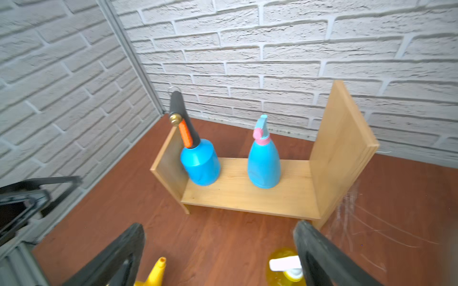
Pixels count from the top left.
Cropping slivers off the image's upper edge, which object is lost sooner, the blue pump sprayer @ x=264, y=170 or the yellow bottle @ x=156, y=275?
the blue pump sprayer
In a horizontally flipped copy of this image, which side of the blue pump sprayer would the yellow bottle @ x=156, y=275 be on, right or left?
right
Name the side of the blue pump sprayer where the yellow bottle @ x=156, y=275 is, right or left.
left
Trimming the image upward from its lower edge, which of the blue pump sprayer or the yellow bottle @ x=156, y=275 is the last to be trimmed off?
the blue pump sprayer
